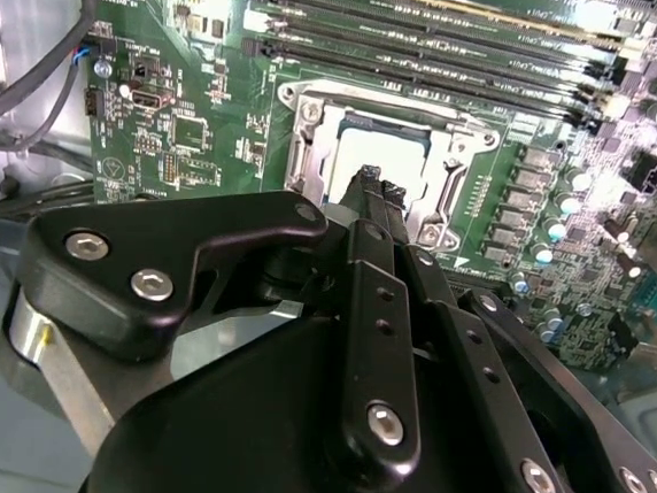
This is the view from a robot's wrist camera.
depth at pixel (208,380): 6.7 cm.
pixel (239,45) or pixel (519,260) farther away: Pixel (519,260).
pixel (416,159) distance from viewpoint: 20.7 cm.
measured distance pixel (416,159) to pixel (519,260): 8.0 cm.
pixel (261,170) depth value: 22.7 cm.
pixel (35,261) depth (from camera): 6.8 cm.
